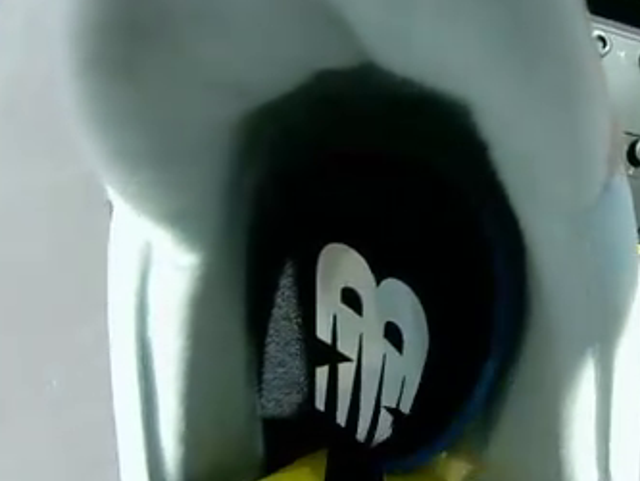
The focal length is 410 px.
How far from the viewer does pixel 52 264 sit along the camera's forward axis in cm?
15.7

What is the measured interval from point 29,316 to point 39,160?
0.243 feet

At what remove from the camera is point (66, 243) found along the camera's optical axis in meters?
0.156

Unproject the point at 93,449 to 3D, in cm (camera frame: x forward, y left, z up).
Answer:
(15.0, 11.0, -9.0)

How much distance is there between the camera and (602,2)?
5.8cm

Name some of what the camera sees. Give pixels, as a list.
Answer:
- big white logo [369,343]
- dark insole [435,210]

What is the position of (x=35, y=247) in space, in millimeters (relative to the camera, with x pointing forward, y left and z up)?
(160, 136, 3)

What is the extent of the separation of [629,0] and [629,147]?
3.3cm

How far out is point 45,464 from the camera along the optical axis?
0.157m

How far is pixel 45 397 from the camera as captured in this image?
0.157m

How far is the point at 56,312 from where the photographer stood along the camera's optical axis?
0.156 meters

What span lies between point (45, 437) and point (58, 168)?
0.132 metres

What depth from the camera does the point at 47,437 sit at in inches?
6.17

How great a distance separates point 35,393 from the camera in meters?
0.158

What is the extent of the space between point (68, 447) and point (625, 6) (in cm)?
25.7
